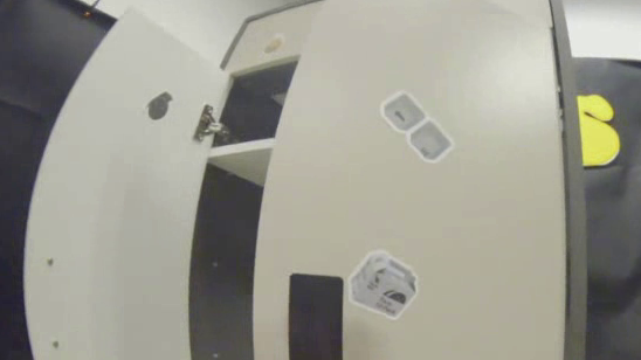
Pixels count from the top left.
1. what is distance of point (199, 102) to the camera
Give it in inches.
21.6 in
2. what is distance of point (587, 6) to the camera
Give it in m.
1.131 m
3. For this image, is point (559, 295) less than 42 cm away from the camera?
yes
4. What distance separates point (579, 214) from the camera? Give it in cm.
27.1 cm
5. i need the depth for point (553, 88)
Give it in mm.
315 mm
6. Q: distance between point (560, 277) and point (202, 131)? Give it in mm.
522 mm
